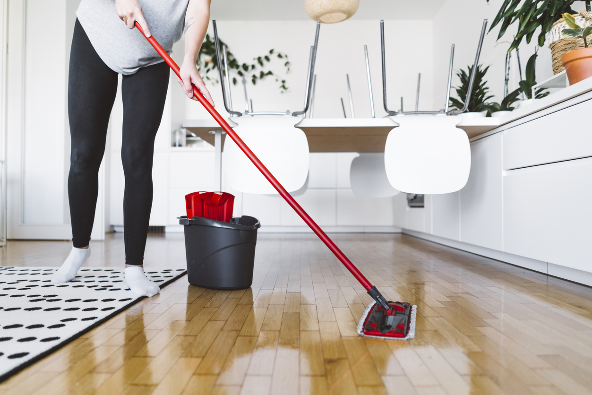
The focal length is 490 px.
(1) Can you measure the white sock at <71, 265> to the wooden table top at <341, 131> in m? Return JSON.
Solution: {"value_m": 1.44}
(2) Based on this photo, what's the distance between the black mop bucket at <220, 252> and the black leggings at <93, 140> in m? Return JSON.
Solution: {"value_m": 0.66}
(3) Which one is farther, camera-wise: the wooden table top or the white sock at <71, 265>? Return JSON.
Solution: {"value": "wooden table top"}
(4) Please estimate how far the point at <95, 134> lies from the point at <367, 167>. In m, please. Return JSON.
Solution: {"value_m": 2.20}
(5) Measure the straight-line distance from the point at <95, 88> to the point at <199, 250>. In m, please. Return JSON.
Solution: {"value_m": 0.74}
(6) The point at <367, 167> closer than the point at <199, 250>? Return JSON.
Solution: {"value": false}
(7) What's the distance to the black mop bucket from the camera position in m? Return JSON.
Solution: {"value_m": 1.93}
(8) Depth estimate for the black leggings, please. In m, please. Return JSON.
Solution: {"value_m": 1.93}
